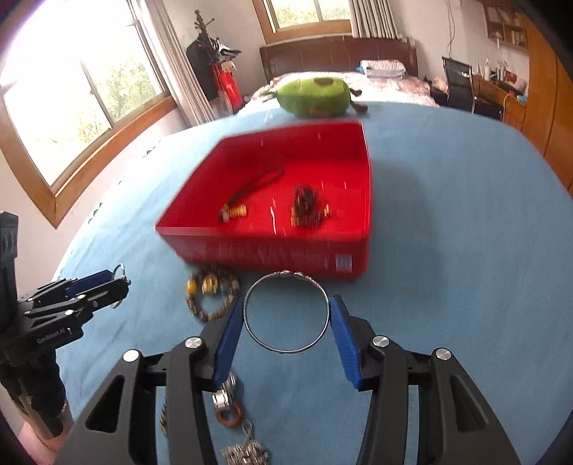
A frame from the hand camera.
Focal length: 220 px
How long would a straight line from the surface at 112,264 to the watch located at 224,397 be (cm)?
34.9cm
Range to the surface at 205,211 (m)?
0.339m
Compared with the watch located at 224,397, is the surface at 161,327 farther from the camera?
yes
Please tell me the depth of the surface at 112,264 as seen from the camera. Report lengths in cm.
33.3cm
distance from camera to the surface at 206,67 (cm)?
159.5cm
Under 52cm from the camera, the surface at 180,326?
yes
